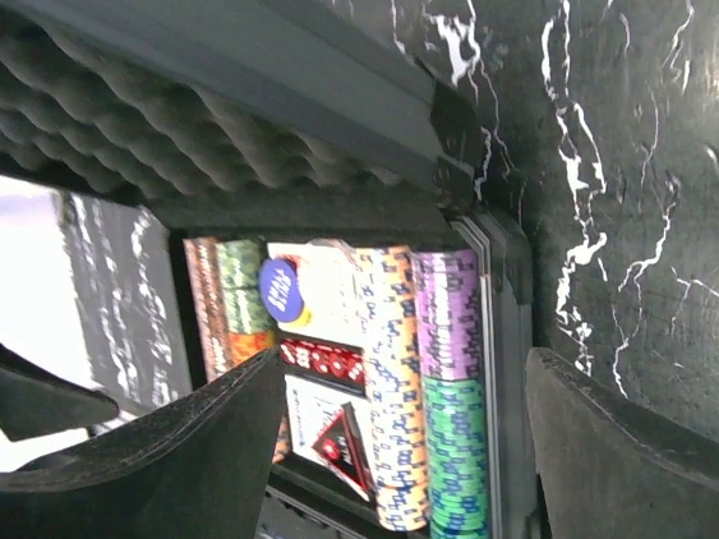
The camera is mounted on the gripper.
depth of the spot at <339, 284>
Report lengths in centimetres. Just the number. 35.5
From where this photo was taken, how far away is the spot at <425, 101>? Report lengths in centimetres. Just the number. 21.2
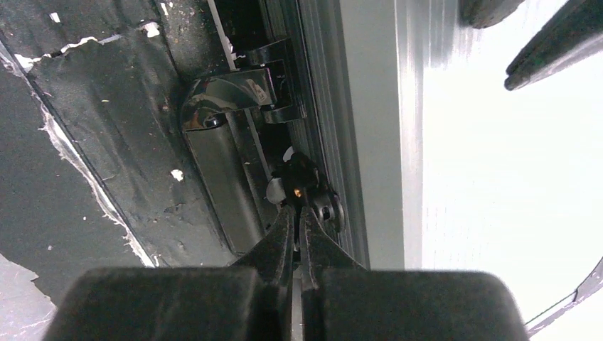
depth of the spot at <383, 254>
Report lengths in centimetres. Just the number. 13.3
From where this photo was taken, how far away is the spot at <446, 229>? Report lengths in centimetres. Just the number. 13.8
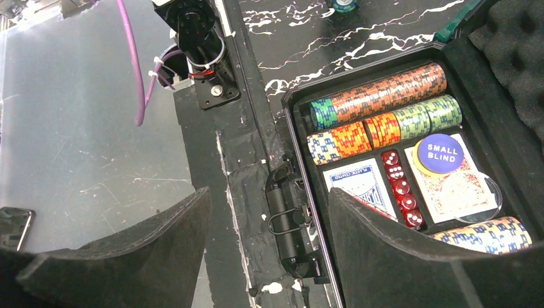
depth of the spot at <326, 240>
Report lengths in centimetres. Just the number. 30.4
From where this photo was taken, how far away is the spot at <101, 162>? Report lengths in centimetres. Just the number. 46.8
